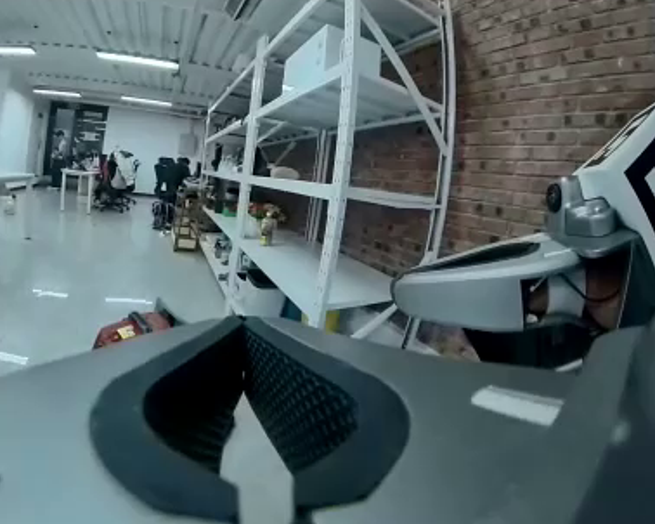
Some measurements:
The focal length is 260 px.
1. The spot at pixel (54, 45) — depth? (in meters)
1.615
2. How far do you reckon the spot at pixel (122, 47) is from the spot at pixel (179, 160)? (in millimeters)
2379
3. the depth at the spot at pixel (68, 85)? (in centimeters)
275.3
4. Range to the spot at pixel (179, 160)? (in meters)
4.246
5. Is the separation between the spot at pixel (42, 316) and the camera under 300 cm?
yes
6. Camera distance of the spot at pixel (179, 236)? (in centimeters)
282.1
